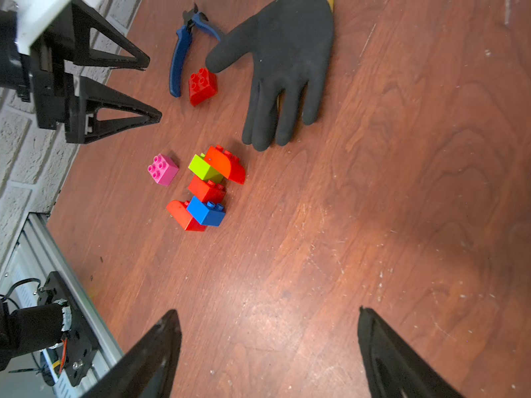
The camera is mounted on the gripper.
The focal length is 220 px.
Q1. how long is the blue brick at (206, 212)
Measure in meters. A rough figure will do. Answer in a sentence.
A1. In the real world, the longest dimension of the blue brick at (206, 212) is about 0.04 m.

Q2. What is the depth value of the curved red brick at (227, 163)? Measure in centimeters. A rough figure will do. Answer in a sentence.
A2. From the lens, the curved red brick at (227, 163) is about 26 cm away.

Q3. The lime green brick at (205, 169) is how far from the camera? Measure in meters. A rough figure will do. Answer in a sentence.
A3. From the viewpoint of this photo, the lime green brick at (205, 169) is 0.27 m away.

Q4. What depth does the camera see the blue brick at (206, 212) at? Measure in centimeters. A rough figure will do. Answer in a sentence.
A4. Along the camera's viewing axis, the blue brick at (206, 212) is 26 cm out.

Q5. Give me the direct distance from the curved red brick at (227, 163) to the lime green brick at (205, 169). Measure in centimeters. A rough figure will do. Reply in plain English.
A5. Straight-line distance, the curved red brick at (227, 163) to the lime green brick at (205, 169): 3 cm.

